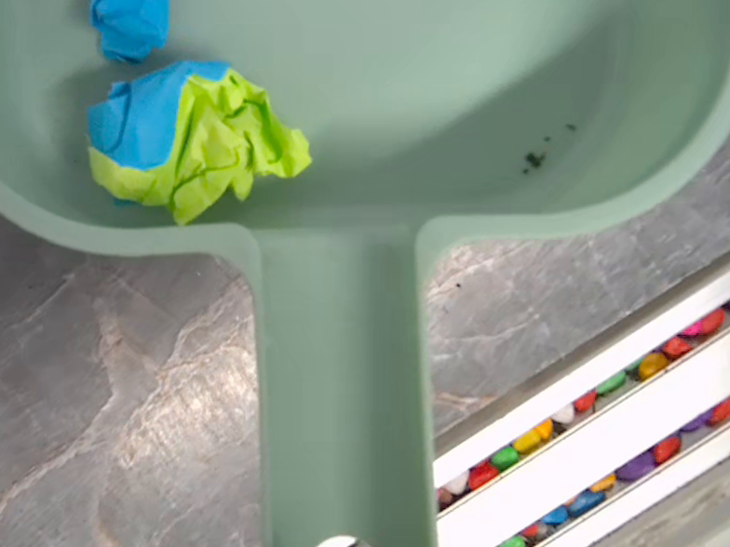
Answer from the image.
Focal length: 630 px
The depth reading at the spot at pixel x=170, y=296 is 19 cm.
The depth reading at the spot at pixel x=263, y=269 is 10 cm.
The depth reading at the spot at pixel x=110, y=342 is 19 cm.
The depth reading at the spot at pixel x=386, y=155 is 14 cm.
